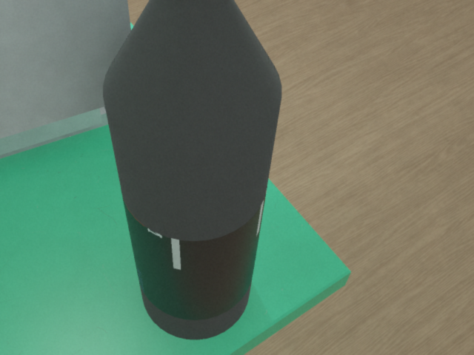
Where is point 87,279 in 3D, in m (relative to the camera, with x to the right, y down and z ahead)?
(-0.122, 0.084, 0.476)

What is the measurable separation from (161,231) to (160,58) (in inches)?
4.40

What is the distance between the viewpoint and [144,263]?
1.236 ft

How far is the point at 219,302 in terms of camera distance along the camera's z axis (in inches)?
15.90

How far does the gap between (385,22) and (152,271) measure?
1.74 meters

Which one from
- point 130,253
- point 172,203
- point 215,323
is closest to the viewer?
point 172,203

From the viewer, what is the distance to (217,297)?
39.5 centimetres

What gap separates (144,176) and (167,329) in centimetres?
19.9

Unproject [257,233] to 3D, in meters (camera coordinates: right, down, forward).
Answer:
(0.013, 0.036, 0.371)

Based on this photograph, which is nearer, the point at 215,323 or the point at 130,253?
the point at 215,323

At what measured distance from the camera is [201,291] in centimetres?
38.0

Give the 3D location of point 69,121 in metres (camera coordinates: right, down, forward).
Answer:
(-0.152, -0.051, 0.529)

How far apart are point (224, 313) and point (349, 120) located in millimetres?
1304

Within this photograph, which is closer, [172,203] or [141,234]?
[172,203]

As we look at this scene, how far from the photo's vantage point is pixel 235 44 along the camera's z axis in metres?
0.25

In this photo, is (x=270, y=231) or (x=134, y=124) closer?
(x=134, y=124)

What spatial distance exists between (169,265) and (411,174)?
51.45 inches

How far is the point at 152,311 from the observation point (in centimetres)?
43.9

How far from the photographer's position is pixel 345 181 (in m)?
1.53

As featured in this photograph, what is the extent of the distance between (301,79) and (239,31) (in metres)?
1.52

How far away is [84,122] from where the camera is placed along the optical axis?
1.767 ft

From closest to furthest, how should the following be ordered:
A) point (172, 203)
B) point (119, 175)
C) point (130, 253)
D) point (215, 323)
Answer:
point (172, 203), point (119, 175), point (215, 323), point (130, 253)

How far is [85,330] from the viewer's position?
1.482 feet
